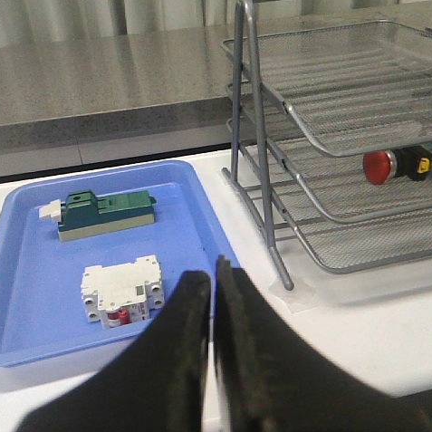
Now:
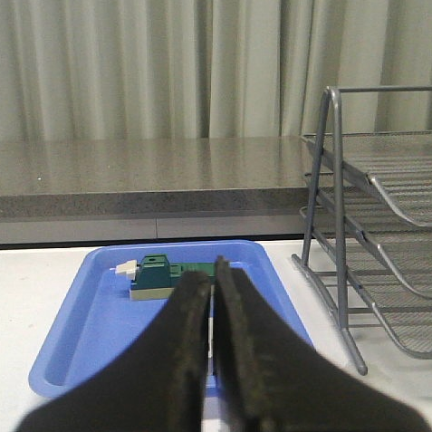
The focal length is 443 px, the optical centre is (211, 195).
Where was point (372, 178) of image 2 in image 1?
[289, 107]
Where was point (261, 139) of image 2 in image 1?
[184, 31]
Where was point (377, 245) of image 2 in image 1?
[296, 175]
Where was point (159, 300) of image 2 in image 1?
[91, 237]
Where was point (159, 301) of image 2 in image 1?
[91, 239]
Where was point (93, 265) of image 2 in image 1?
[15, 208]
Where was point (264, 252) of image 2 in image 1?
[193, 171]
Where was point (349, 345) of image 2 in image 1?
[276, 262]
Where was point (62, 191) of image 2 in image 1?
out of view
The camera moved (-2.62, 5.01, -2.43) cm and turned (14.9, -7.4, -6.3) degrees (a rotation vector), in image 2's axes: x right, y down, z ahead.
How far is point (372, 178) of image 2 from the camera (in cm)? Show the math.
Match in image 1: (289, 107)
Lens distortion: small
Without the rotation = (289, 107) rotated by (-14.9, 7.4, 6.3) degrees = (351, 235)
Disparity in y = 235 − 178 = 57 px
Pixels from centre = 235 − 195 = 40 px
Depth = (focal length × move down − pixels from centre × move ahead) ÷ disparity = (443 × 5.01 − 40 × (-2.43)) ÷ 57 = (2219.43 − (-97.2)) ÷ 57 = 2316.63 ÷ 57 = 40.6 cm
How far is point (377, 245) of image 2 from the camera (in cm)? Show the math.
Match in image 1: (296, 175)
Lens distortion: small
Without the rotation = (296, 175) rotated by (-14.9, 7.4, 6.3) degrees = (356, 306)
Disparity in y = 306 − 245 = 61 px
Pixels from centre = 306 − 195 = 111 px
Depth = (focal length × move down − pixels from centre × move ahead) ÷ disparity = (443 × 5.01 − 111 × (-2.43)) ÷ 61 = (2219.43 − (-269.73)) ÷ 61 = 2489.16 ÷ 61 = 40.8 cm
